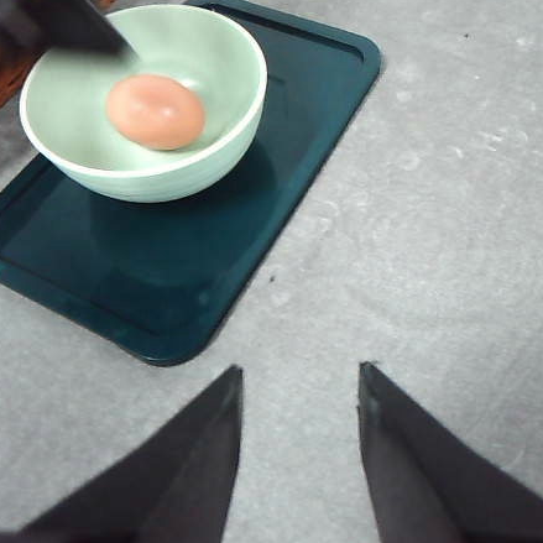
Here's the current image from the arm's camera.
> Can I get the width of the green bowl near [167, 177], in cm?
12.8cm
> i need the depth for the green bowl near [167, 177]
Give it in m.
0.280m
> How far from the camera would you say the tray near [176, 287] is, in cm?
30.6cm
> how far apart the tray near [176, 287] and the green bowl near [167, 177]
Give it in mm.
63mm
